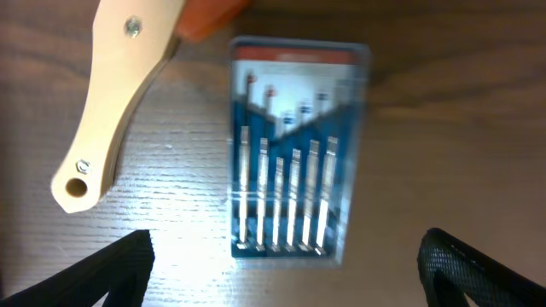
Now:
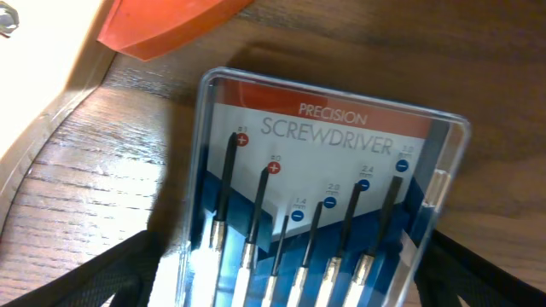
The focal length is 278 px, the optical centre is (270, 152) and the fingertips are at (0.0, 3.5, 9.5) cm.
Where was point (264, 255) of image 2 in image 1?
[273, 144]
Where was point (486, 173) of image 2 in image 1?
[390, 82]
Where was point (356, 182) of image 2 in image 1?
[316, 95]
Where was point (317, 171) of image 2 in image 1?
[294, 92]
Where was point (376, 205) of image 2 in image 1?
[330, 108]
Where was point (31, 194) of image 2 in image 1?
[133, 132]
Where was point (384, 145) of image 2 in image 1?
[327, 71]
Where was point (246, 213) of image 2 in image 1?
[259, 121]
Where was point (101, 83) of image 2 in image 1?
[170, 59]
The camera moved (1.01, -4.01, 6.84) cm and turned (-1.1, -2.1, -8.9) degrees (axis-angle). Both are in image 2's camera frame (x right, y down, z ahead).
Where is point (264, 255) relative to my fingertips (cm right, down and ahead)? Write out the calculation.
Match in image 1: (273, 144)
Lens distortion: small
With the camera's turn undone = (273, 144) rotated by (1.1, 2.1, 8.9) degrees = (285, 140)
Parallax in y = 140 - 255 = -115 px
Pixels from centre = 140 - 152 = -12 px
Depth = (focal length * move down - pixels from centre * move ahead) / parallax = (278 * (-4.01) - (-12) * 6.84) / (-115) = (-1114.78 - (-82.08)) / (-115) = -1032.7 / (-115) = 9.0 cm
Right of the camera = (x - centre x) * depth / focal length = (264 - 270) * 9.0 / 278 = -0.2 cm
Down from the camera = (y - centre y) * depth / focal length = (255 - 152) * 9.0 / 278 = 3.3 cm
From the fingertips = (right, down, depth) - fingertips = (-0.2, 3.3, 9.0) - (0.0, 3.5, 9.5) = (-0.2, -0.2, -0.5) cm
Between the fingers? yes
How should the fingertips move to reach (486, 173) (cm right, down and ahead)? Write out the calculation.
Match in image 1: (390, 82)
Lens distortion: small
With the camera's turn undone = (390, 82) rotated by (1.1, 2.1, 8.9) degrees = (413, 96)
Parallax in y = 96 - 173 = -77 px
Pixels from centre = 96 - 152 = -56 px
Depth = (focal length * move down - pixels from centre * move ahead) / parallax = (278 * (-4.01) - (-56) * 6.84) / (-77) = (-1114.78 - (-383.04)) / (-77) = -731.74 / (-77) = 9.5 cm
Right of the camera ≈ 7.5 cm
Down from the camera ≈ 0.7 cm
From the fingertips = (right, down, depth) - fingertips = (7.5, 0.7, 9.5) - (0.0, 3.5, 9.5) = (7.5, -2.8, 0.0) cm
Between the fingers? no
